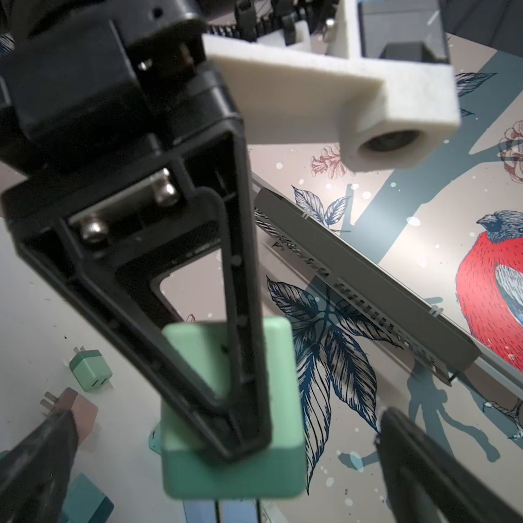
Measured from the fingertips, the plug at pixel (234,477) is 1.4 centimeters away.
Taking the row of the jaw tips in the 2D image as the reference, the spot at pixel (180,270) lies above it.
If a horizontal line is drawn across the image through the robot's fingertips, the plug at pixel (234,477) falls below it.
